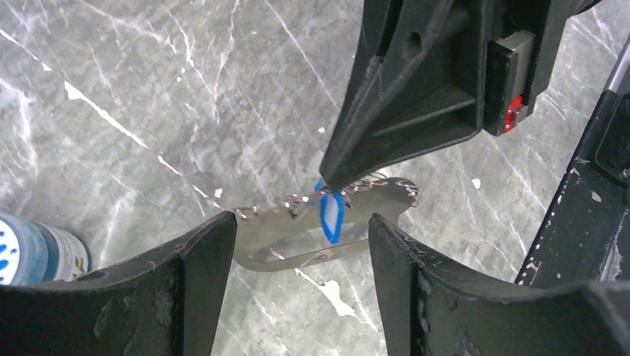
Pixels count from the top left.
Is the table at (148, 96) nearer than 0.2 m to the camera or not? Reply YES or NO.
NO.
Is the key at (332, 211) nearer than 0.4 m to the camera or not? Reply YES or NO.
YES.
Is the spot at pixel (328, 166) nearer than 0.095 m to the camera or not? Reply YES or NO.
NO.
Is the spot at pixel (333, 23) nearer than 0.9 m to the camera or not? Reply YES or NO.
YES.
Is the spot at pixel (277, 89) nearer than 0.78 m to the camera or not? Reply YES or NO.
YES.
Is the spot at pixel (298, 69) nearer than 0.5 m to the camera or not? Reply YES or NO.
YES.
